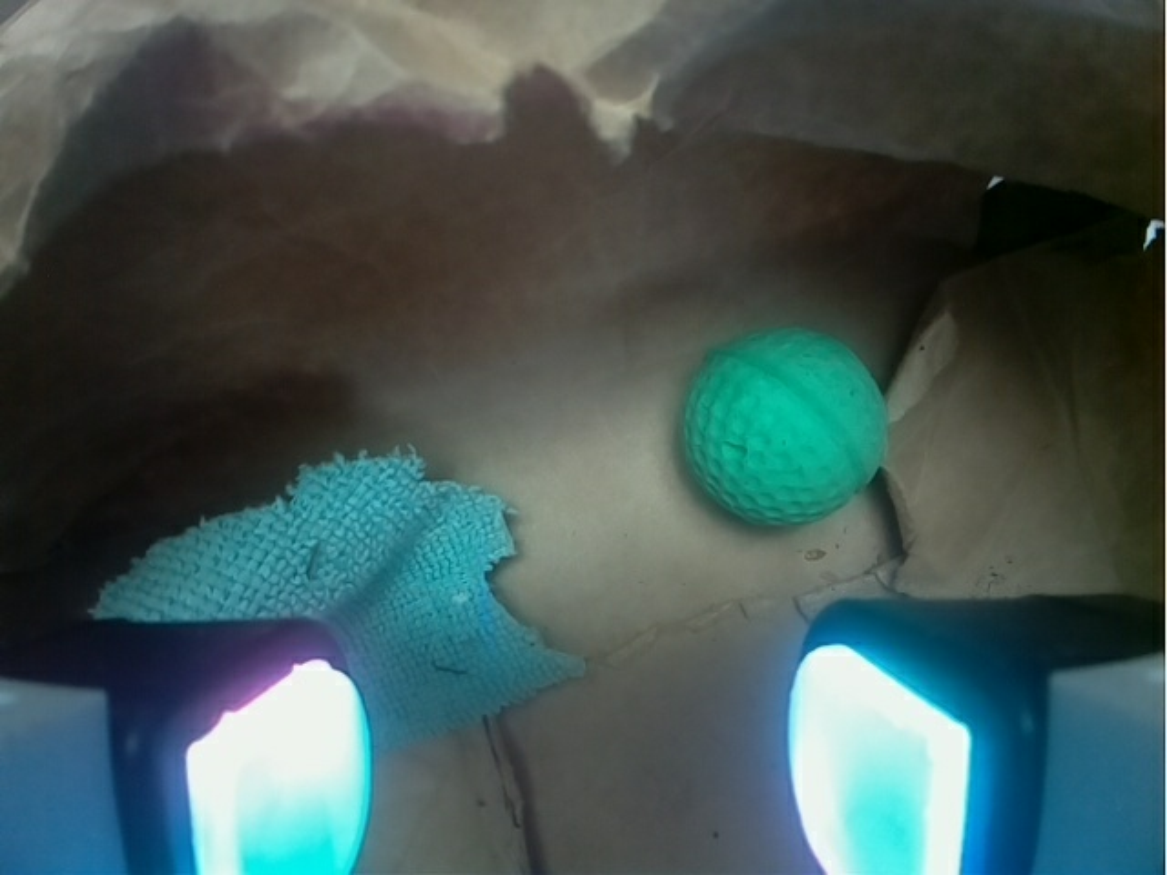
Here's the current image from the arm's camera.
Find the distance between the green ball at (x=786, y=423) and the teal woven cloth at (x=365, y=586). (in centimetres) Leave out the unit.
9
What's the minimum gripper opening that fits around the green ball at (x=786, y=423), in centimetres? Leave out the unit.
4
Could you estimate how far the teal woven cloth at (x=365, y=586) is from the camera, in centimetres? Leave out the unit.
12
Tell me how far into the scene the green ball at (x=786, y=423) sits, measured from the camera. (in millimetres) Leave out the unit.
108
